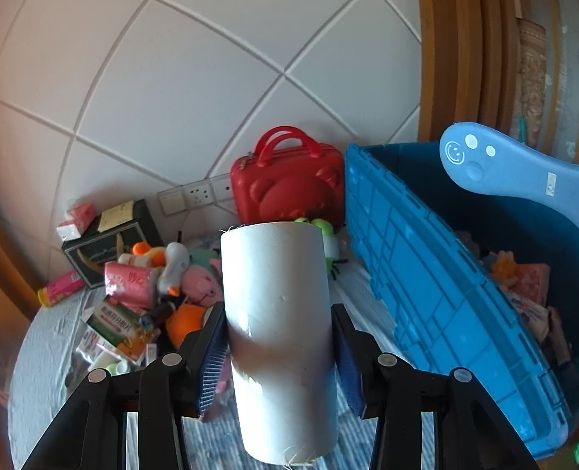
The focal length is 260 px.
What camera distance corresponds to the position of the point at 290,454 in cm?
7.7

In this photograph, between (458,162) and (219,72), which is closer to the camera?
(458,162)

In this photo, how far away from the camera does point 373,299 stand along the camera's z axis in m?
0.570

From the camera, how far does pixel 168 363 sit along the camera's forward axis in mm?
71

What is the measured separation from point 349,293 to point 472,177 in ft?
1.557

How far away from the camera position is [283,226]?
97 millimetres

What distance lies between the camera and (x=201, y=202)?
29.70 inches

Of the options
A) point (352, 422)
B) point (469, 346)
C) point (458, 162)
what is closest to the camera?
point (458, 162)

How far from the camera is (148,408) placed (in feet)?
0.167

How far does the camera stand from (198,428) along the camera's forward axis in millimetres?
365

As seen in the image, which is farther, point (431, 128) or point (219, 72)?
point (431, 128)

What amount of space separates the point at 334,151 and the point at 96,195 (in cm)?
70.2

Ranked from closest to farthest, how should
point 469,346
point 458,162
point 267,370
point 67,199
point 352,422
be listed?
point 267,370
point 458,162
point 469,346
point 352,422
point 67,199

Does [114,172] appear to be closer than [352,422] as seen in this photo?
No

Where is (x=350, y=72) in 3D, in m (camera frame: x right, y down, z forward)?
(0.181, -0.475, 0.649)

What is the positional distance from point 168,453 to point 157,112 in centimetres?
71.9

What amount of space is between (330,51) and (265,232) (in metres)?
0.727

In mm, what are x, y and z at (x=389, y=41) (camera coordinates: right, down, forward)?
(312, -597, 605)

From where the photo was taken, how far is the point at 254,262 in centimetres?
9.4

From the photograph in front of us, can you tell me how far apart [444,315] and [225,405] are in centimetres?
40.4

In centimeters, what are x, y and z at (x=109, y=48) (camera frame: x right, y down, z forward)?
(-44.2, -47.3, 41.3)

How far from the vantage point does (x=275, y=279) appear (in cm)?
9.2

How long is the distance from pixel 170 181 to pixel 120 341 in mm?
468
